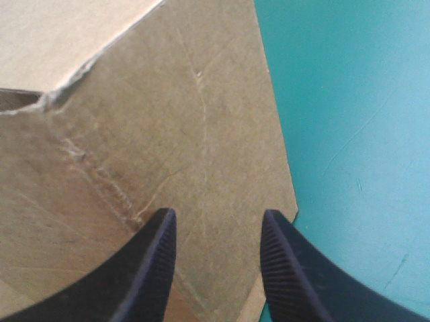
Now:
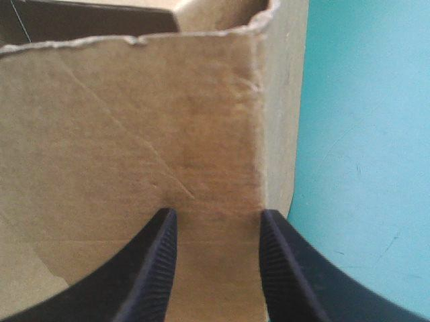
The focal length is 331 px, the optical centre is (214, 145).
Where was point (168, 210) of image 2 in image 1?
on the gripper
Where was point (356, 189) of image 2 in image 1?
[358, 208]
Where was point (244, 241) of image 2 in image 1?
moved
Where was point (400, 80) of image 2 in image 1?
[402, 83]
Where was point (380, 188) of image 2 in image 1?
[384, 205]
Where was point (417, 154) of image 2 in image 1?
[424, 164]
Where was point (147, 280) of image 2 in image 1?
on the gripper
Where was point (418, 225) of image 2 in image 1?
[428, 245]
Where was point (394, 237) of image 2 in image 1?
[402, 260]
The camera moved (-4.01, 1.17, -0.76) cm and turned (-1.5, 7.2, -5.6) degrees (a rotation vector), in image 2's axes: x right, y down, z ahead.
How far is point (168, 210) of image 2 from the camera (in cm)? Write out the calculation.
Match in image 1: it moves with the camera, so can't triangulate
Estimated depth ~ 11.5 cm
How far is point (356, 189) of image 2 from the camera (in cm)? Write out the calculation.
Match in image 1: (358, 208)
Lens distortion: small
With the camera's turn undone = (358, 208) rotated by (1.5, -7.2, 5.6) degrees = (304, 208)
Shift in x = 304 - 356 = -52 px
Pixels from centre = 304 - 214 = 90 px
Depth = (focal length * move right - pixels from centre * move ahead) / shift = (331 * (-4.01) - 90 * (-0.76)) / (-52) = (-1327.31 - (-68.4)) / (-52) = -1258.91 / (-52) = 24.2 cm
